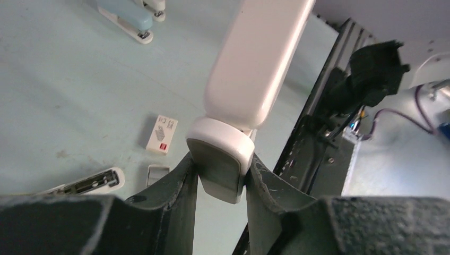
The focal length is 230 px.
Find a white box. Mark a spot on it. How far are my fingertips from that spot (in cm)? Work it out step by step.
Where the fingertips would meet: pixel (222, 155), depth ≈ 14.9 cm
White box: pixel (163, 131), depth ≈ 33.6 cm
Forward = object depth - fingertip depth = 33.6 - 14.9 = 18.7 cm
Right of the fingertips ≈ -9.1 cm
Down from the fingertips ≈ -1.3 cm
Total distance = √(forward² + right² + down²) = √(18.7² + (-9.1)² + (-1.3)²) = 20.8 cm
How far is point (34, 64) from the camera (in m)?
0.330
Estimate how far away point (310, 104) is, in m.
0.470
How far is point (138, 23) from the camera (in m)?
0.364
